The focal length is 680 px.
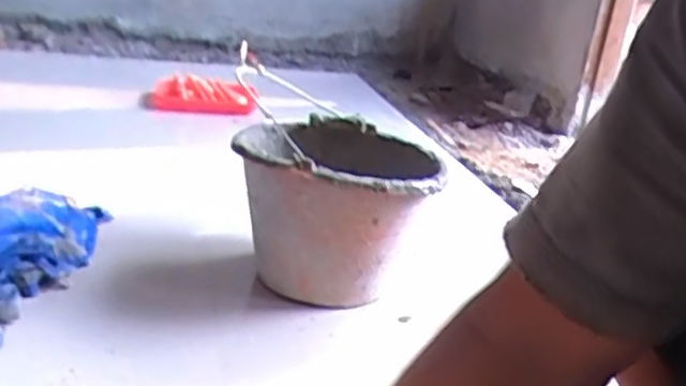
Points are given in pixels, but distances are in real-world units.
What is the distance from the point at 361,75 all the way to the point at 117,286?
1.431 meters

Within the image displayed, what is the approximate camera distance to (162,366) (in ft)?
2.437

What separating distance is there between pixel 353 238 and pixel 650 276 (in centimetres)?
57.6

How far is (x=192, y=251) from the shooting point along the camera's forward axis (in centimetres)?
98.6

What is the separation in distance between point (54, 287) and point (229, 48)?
1.528 meters

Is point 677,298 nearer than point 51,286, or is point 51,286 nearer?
point 677,298

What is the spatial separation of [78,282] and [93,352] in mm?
143

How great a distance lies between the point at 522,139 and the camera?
6.026ft

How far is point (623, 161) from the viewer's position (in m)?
0.265

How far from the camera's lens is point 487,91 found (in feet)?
6.879

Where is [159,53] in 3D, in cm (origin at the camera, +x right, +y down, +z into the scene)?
(-59.6, -45.4, 221.8)

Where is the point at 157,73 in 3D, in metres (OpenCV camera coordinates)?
(-0.603, -0.388, 2.218)

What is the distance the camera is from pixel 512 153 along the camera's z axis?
1738mm

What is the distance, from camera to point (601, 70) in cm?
180.5

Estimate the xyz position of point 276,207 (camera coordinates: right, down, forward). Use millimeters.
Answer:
(-81, 17, 826)

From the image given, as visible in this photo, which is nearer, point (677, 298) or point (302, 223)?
point (677, 298)

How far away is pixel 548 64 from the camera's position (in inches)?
76.98

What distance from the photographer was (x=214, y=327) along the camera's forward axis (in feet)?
2.755

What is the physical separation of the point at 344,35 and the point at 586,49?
90.5 centimetres

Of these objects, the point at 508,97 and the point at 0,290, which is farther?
the point at 508,97

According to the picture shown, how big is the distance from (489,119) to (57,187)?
1189 millimetres

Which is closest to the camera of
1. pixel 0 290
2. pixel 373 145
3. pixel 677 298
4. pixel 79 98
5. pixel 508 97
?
pixel 677 298

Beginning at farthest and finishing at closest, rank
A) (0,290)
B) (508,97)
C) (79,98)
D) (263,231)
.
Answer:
(508,97) → (79,98) → (263,231) → (0,290)
